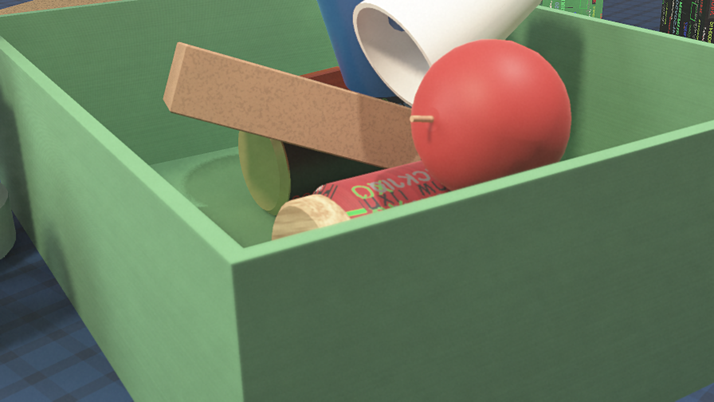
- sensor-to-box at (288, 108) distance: 45 cm.
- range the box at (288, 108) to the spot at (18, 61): 14 cm.
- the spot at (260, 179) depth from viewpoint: 54 cm.
